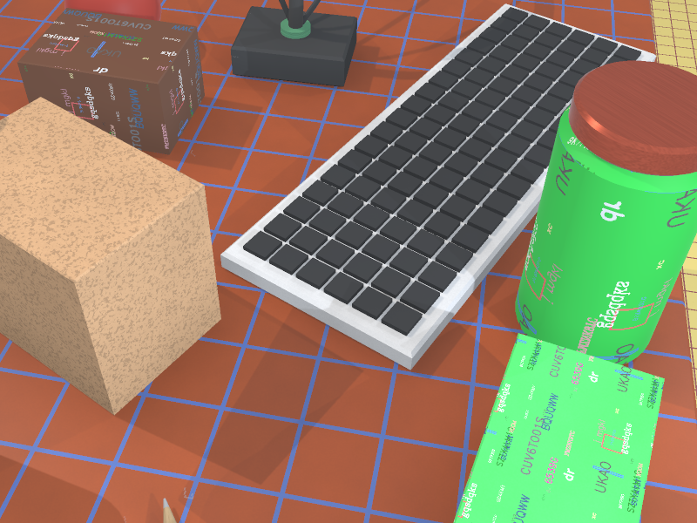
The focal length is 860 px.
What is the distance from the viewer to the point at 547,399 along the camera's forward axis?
0.35 m

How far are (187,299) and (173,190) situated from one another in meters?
0.06

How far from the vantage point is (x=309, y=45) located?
629mm

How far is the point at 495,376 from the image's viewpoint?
17.85 inches

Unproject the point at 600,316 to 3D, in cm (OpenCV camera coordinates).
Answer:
(12.4, 2.7, 42.3)

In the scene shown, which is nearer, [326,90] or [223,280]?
[223,280]

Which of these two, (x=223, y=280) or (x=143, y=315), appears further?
(x=223, y=280)

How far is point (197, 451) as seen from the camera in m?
0.42

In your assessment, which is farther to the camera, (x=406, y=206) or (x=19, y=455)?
(x=406, y=206)

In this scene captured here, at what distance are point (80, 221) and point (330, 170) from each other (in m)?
0.20

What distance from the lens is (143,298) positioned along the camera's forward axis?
1.332ft

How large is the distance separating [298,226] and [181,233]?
0.11 meters

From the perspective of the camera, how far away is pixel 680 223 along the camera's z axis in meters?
0.38

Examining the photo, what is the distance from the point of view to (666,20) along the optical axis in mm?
2003

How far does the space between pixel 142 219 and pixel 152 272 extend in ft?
0.10

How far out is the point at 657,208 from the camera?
1.215 ft

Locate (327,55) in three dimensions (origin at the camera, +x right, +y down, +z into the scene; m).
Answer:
(-0.015, -0.149, 0.621)
